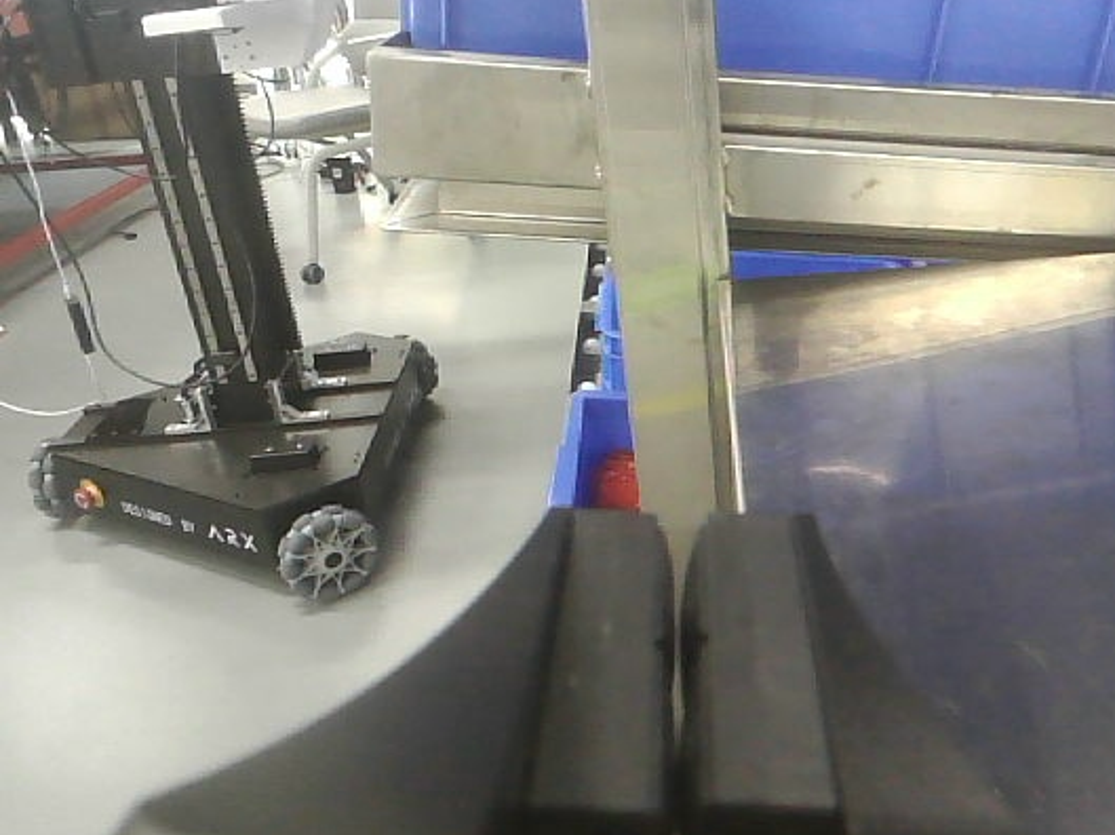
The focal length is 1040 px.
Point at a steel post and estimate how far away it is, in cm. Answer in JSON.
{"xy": [658, 197], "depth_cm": 54.8}
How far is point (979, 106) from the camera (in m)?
0.58
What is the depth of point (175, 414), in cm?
188.3
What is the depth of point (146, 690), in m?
1.42
